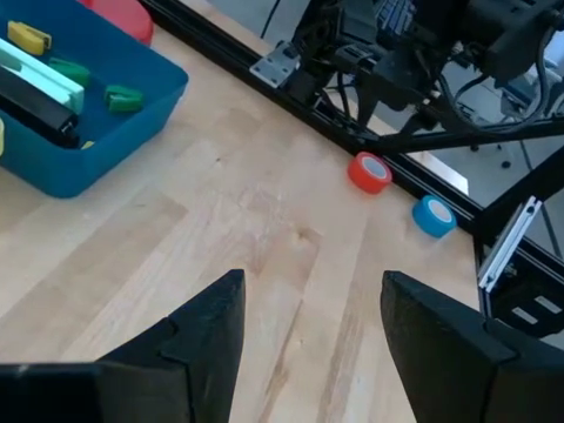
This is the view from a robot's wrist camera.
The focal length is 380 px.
[INFO] side offset the blue plastic bin near (62,170): Left: 0.176 metres.
[INFO] tool tip to the blue plastic bin near (62,170) along axis: 0.191 metres.
